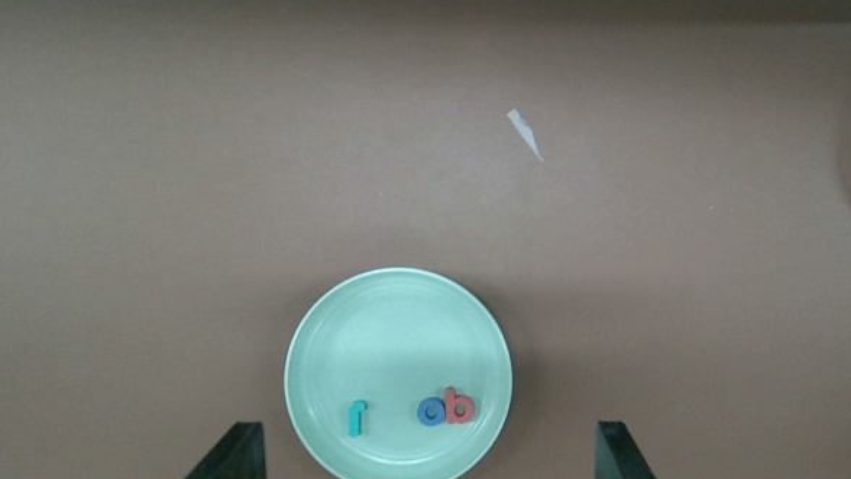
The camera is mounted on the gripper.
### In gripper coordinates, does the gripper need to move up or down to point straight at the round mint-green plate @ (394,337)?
down

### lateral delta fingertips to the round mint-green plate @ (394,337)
2.2 inches to the left

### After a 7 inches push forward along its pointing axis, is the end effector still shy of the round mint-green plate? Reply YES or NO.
YES

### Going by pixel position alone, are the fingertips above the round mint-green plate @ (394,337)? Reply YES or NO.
NO

